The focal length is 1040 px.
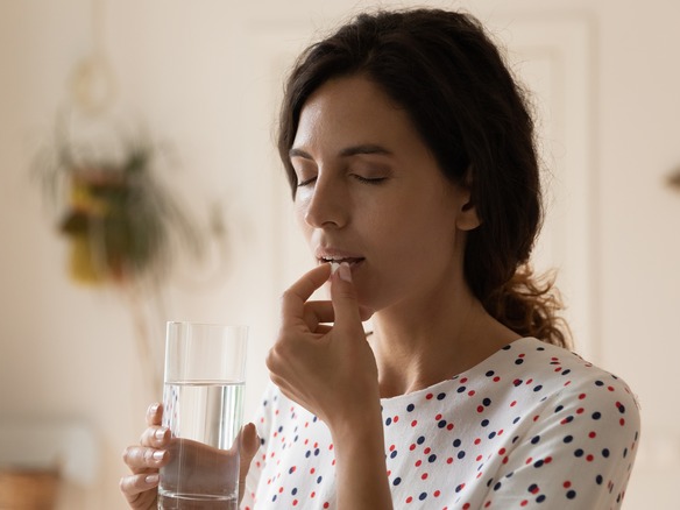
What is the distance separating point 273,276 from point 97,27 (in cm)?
123

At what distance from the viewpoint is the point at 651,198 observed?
393 cm

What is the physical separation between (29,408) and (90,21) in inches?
62.3

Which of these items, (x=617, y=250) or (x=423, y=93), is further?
(x=617, y=250)

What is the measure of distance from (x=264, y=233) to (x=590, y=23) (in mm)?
1469

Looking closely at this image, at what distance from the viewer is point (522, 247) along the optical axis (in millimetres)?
1320

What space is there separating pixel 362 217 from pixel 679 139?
305 centimetres

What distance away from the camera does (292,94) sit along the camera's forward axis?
1304 mm

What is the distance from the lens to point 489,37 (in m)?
1.33

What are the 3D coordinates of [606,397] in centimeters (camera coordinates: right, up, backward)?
(28, -15, -109)

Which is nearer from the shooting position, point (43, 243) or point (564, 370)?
point (564, 370)

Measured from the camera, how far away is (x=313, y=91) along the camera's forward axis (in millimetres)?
1262

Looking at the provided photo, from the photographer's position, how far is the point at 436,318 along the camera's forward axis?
1.29m

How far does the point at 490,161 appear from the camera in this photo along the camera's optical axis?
3.99 feet

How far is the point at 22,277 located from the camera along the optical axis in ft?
13.8

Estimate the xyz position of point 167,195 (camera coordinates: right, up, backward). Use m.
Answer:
(-0.69, 0.24, -4.09)

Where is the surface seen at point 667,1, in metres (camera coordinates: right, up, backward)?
(1.22, 0.95, -3.91)

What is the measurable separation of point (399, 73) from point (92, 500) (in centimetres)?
334

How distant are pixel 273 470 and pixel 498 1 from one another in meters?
2.91

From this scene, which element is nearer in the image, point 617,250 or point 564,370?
point 564,370

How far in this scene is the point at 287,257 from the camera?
13.3ft
